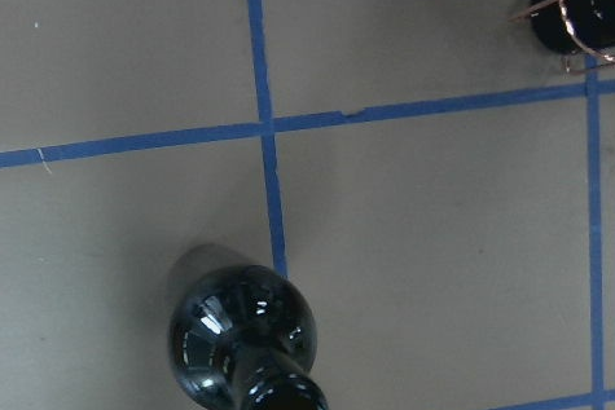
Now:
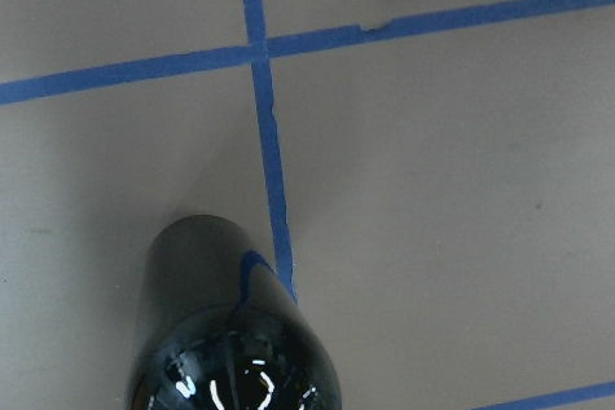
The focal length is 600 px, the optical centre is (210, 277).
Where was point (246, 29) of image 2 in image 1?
[258, 111]
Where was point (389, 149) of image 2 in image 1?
[363, 203]
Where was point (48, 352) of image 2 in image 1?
[91, 354]
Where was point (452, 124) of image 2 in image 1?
[411, 186]
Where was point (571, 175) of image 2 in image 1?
[505, 228]
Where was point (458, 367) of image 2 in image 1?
[423, 382]
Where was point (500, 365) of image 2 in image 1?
[456, 381]
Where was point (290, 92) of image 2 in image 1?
[289, 158]
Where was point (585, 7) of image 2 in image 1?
[508, 104]
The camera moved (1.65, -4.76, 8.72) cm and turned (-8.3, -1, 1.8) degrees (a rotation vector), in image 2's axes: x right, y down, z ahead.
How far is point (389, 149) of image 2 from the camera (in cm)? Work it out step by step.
Match in image 1: (363, 203)
Lens distortion: small
Corrected for the turn = (363, 203) rotated by (8.3, 1, -1.8) degrees = (375, 107)
Disparity in y = 107 − 149 = -42 px
Pixels from centre = 107 − 277 = -170 px
Depth = (focal length × move down − pixels from centre × move ahead) / disparity = (600 × (-4.76) − (-170) × 8.72) / (-42) = (-2856 − (-1482.4)) / (-42) = -1373.6 / (-42) = 32.7 cm
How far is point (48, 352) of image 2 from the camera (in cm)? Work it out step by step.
Match in image 1: (91, 354)
Lens distortion: small
Corrected for the turn = (91, 354) rotated by (8.3, 1, -1.8) degrees = (104, 270)
Disparity in y = 270 − 352 = -82 px
Pixels from centre = 270 − 277 = -7 px
Depth = (focal length × move down − pixels from centre × move ahead) / disparity = (600 × (-4.76) − (-7) × 8.72) / (-82) = (-2856 − (-61.04)) / (-82) = -2794.96 / (-82) = 34.1 cm
